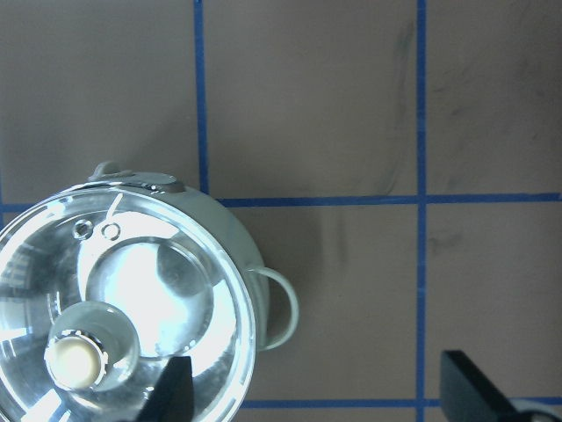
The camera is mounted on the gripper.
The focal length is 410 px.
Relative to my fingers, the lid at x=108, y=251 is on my left.
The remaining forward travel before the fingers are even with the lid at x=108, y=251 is 9.4 in.
